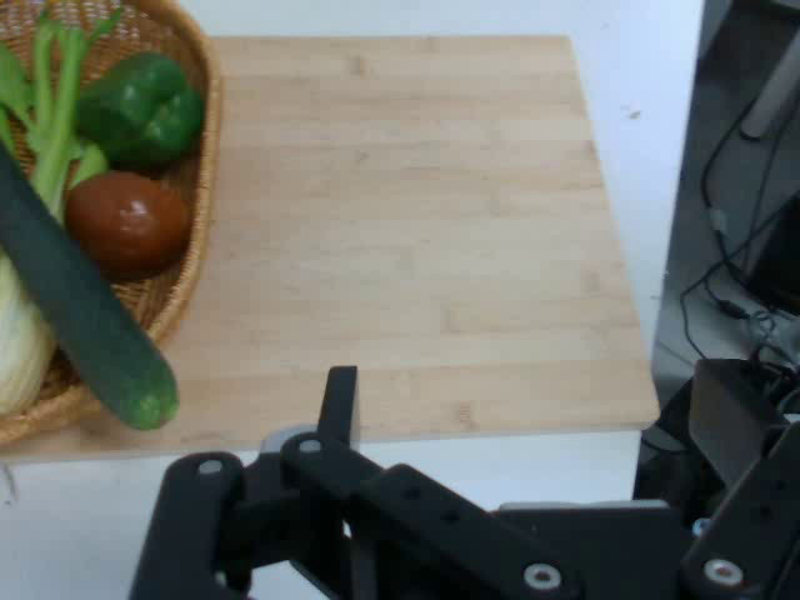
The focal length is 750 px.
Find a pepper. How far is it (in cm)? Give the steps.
Pixel: (141, 110)
Edges: (108, 71), (175, 159)
Apparent size = sqrt((175 - 108)^2 + (159 - 71)^2) = 111 px
Real size: about 7.0 cm
Depth = focal length * real size / apparent size = 750 * 7.0 / 111 = 47.3 cm
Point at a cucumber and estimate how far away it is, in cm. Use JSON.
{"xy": [81, 313], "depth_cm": 39.4}
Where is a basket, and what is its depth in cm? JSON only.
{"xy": [189, 269], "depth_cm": 44.9}
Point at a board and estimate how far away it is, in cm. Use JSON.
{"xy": [413, 239], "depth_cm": 56.1}
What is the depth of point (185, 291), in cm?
44.6
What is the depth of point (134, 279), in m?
0.51
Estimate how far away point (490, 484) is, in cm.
48.6
